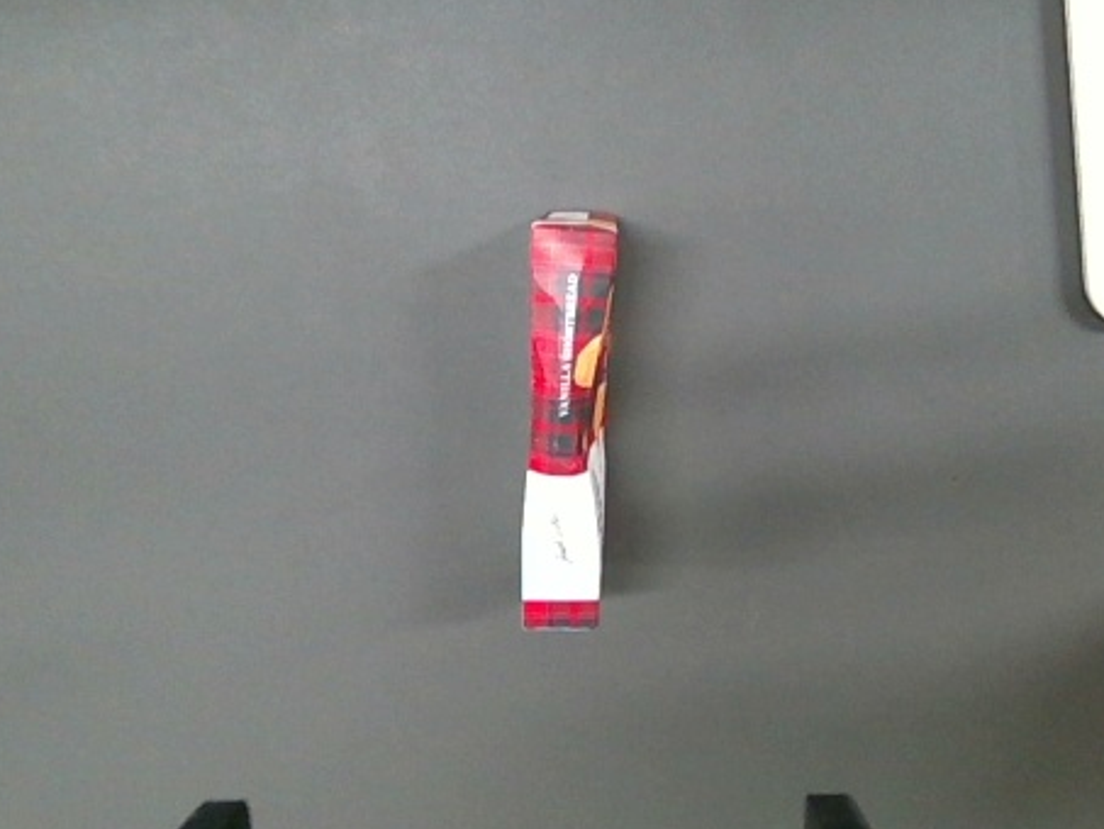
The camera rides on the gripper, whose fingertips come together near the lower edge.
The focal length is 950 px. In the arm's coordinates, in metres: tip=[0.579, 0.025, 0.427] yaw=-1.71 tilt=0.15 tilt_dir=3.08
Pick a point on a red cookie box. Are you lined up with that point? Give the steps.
Red cookie box: pixel (569, 423)
Spot straight below the gripper: (556, 399)
Gap right in the picture ≈ 0.006 m
Gap up in the picture ≈ -0.013 m
Picture right, in the arm's axes = (cos(yaw), sin(yaw)) = (cos(-1.71), sin(-1.71)) = (-0.139, -0.990)
Picture up, in the arm's axes = (-sin(yaw), cos(yaw)) = (0.990, -0.139)
Move = gap right × picture right + gap up × picture up = 0.006 × (-0.139, -0.990) + (-0.013) × (0.990, -0.139) = (-0.014, -0.004) m
New position = tip + move = (0.579, 0.025) + (-0.014, -0.004) = (0.565, 0.021) m
Distance to move = √((-0.014)² + (-0.004)²) = 0.015 m
Lined up (within 0.02 m)? 0.015 < 0.02, so yes
